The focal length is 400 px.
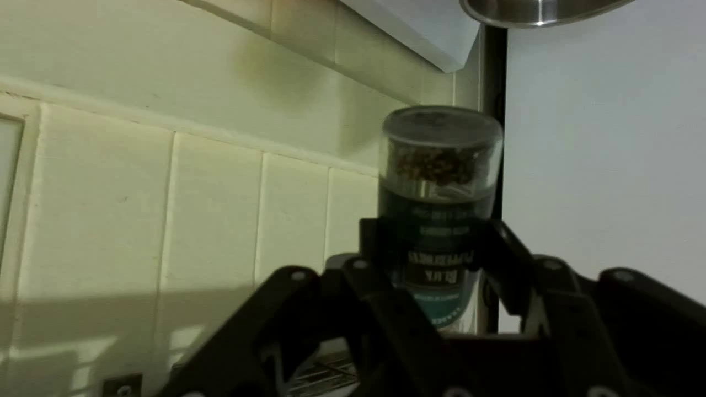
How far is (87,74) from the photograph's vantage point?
26.9 centimetres

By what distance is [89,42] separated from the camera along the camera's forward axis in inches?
10.66

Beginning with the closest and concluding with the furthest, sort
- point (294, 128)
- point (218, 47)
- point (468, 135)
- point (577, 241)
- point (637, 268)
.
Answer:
point (468, 135) < point (218, 47) < point (294, 128) < point (637, 268) < point (577, 241)

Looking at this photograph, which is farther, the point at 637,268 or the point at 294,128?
the point at 637,268

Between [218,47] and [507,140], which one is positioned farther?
[507,140]

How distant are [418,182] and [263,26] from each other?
305 mm

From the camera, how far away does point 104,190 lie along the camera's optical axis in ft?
0.922

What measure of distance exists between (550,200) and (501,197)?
6.7 cm

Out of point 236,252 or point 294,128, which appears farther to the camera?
point 294,128

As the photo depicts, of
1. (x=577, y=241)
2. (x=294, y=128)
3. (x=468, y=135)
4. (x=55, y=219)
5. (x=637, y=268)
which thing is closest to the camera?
(x=468, y=135)

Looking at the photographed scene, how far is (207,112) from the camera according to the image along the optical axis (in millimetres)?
327

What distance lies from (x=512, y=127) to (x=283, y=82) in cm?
33.8

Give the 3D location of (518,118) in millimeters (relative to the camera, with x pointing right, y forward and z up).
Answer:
(222, 555, 112)

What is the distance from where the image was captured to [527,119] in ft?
1.789

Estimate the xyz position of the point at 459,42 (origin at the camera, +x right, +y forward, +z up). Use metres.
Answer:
(0.139, 0.549, 0.214)

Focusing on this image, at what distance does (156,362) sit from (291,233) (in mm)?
152

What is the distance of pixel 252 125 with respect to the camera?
0.355m

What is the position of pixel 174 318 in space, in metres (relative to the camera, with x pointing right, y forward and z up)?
(-0.139, 0.310, -0.091)

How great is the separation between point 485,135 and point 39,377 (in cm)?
29.7

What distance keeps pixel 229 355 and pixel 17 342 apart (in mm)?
244

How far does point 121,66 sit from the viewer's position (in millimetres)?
284

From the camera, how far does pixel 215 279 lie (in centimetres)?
33.4

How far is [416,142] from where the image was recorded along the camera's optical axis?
136 millimetres
